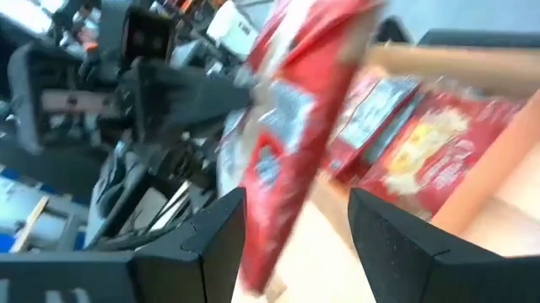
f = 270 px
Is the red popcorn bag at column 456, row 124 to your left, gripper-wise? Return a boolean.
False
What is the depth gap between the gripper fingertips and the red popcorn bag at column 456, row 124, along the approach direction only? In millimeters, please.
183 mm.
